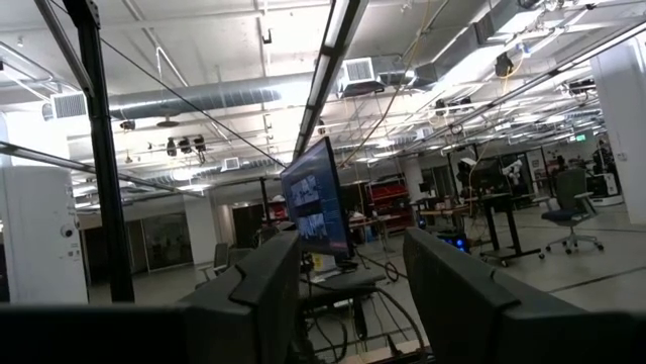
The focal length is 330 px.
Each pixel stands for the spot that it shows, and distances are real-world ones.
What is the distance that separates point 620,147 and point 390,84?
11.152ft

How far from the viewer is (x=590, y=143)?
18.266 ft

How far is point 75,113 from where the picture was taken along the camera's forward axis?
3245mm

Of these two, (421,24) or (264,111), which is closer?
(421,24)

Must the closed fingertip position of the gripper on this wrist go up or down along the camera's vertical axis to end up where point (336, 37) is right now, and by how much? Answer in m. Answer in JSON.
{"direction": "up", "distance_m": 0.975}

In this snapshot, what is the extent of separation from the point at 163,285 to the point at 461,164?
4870 mm

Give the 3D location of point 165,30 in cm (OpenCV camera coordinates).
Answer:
(-140.6, -136.4, 289.5)

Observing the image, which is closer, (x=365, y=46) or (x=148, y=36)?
(x=148, y=36)

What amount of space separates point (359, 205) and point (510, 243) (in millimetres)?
2393

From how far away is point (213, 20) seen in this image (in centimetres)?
289.8

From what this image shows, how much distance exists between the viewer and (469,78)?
4.524m

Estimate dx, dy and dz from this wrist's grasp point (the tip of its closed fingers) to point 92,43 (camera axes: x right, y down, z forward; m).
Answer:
(-0.536, -0.338, 0.630)

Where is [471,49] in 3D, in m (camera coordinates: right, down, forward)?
(1.586, -1.434, 3.459)

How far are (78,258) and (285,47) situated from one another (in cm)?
317.1

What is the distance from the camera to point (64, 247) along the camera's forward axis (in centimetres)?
344.3

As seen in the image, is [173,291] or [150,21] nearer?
[150,21]

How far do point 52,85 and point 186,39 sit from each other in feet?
4.739

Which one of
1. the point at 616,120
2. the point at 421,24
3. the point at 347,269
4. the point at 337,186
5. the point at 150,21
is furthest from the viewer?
the point at 616,120

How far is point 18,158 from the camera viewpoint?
3274 millimetres

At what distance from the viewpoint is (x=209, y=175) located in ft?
17.655

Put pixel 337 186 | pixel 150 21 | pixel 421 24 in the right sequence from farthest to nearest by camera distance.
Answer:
pixel 421 24, pixel 150 21, pixel 337 186

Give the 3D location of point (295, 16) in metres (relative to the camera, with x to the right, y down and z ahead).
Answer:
(-0.253, -1.538, 3.000)

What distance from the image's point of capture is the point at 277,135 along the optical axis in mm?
5252

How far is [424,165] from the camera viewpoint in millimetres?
5608

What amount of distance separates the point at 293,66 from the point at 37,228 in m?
3.185

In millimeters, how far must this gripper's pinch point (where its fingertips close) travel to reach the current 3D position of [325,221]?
1157

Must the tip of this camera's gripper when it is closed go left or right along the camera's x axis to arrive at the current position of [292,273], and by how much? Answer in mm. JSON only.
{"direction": "left", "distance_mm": 19}
